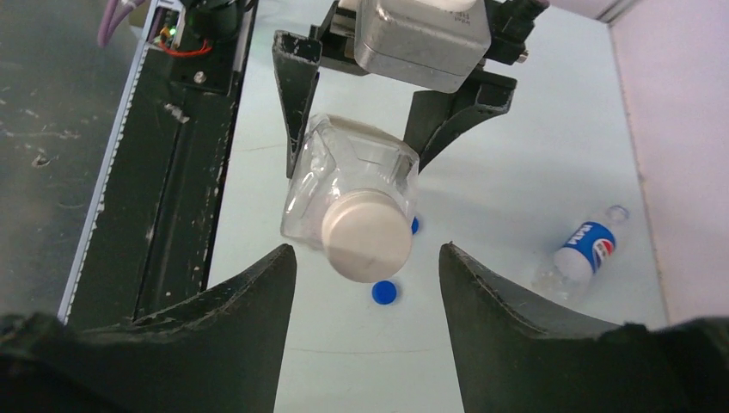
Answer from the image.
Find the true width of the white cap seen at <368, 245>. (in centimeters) 3.8
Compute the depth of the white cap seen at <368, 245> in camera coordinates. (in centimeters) 16.3
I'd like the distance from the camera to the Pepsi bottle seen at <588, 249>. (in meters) 0.527
